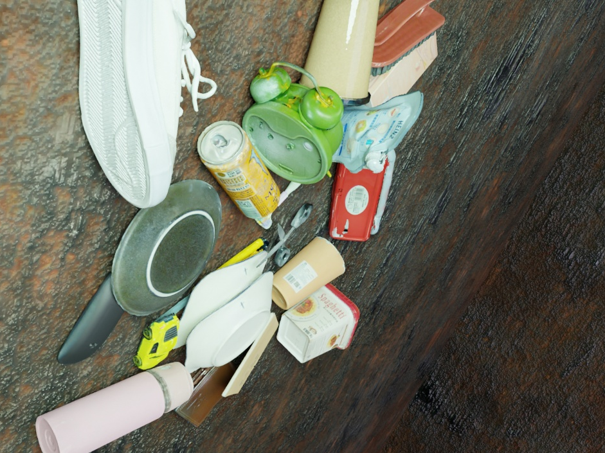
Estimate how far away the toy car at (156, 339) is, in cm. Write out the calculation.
Endpoints: (167, 315), (147, 369)
Actual size ≈ 7.8 cm
Apparent size = √((167 − 147)² + (369 − 315)²) = 58 px
Focal length ≈ 590 px
Distance = focal length × actual size / apparent size = 590 × 7.8 / 58 = 79.3 cm
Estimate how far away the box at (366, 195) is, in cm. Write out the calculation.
Endpoints: (394, 150), (332, 238)
Actual size ≈ 17.9 cm
Apparent size = √((394 − 332)² + (238 − 150)²) = 108 px
Distance = focal length × actual size / apparent size = 590 × 17.9 / 108 = 97.8 cm
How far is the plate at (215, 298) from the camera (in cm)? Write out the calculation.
Endpoints: (177, 336), (267, 253)
Actual size ≈ 17.8 cm
Apparent size = √((267 − 177)² + (336 − 253)²) = 122 px
Distance = focal length × actual size / apparent size = 590 × 17.8 / 122 = 86.1 cm
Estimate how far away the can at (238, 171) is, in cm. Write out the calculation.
Endpoints: (207, 126), (273, 211)
Actual size ≈ 12.8 cm
Apparent size = √((273 − 207)² + (211 − 126)²) = 108 px
Distance = focal length × actual size / apparent size = 590 × 12.8 / 108 = 69.9 cm
